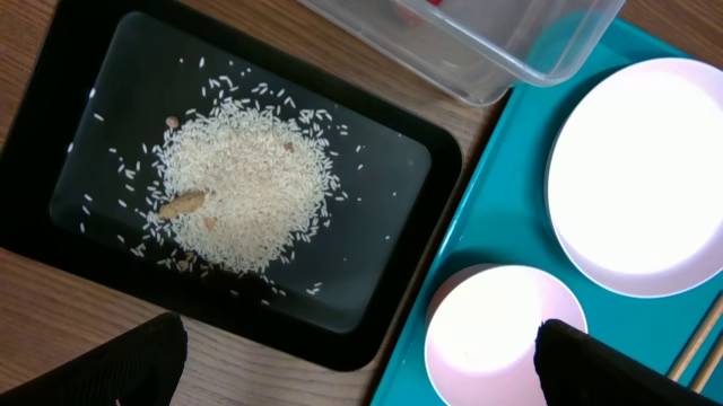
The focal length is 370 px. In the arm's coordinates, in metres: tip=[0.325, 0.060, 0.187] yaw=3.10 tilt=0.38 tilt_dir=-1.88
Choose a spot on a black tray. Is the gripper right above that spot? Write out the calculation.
Black tray: at (334, 320)
Going straight down, the gripper lands at: (335, 224)
Gap right in the picture ~ 0.000 m
Gap up in the picture ~ -0.079 m
Picture right, in the arm's axes = (cos(yaw), sin(yaw)) = (cos(3.10), sin(3.10)) = (-0.999, 0.042)
Picture up, in the arm's axes = (-sin(yaw), cos(yaw)) = (-0.042, -0.999)
Move = gap right * picture right + gap up * picture up = 0.000 * (-0.999, 0.042) + (-0.079) * (-0.042, -0.999) = (0.003, 0.079) m
Goal = tip + move = (0.325, 0.060) + (0.003, 0.079) = (0.328, 0.139) m
Length of the move = sqrt(0.003**2 + 0.079**2) = 0.079 m
Lined up (within 0.02 m)? 0.079 >= 0.02, so no
